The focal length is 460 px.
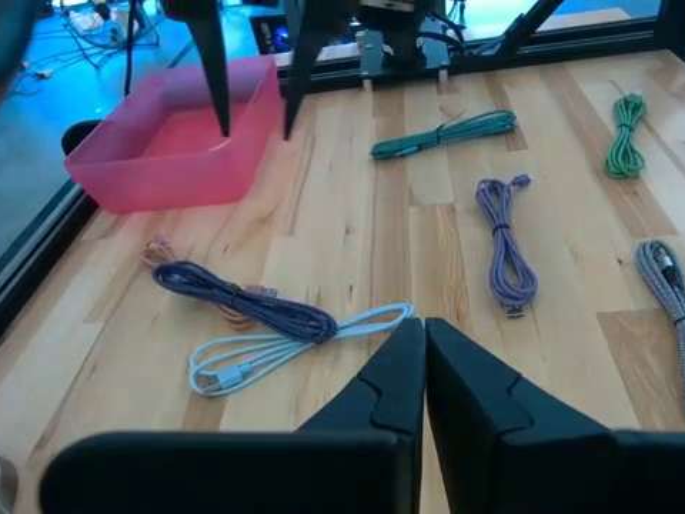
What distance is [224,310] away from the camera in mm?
385

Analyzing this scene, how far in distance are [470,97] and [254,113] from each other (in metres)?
0.27

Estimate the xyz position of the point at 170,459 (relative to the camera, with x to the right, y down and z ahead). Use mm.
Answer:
(-13, 15, 36)

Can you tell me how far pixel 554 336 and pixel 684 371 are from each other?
79 mm

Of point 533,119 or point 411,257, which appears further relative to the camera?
point 533,119

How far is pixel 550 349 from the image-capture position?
30.4cm

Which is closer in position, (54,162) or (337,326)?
(337,326)

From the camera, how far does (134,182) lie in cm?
50.3

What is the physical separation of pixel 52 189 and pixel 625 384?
283.2 cm

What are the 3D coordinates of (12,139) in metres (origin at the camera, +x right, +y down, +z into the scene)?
(-2.094, -0.749, 3.119)

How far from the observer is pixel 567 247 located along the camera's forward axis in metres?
0.37

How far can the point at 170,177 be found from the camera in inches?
19.53

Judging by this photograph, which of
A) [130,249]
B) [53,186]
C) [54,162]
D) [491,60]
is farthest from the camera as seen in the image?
[54,162]

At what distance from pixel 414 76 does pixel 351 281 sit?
39.1cm

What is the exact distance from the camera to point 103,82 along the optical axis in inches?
143.32

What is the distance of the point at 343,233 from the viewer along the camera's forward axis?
0.44 meters

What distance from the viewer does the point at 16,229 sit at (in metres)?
2.27
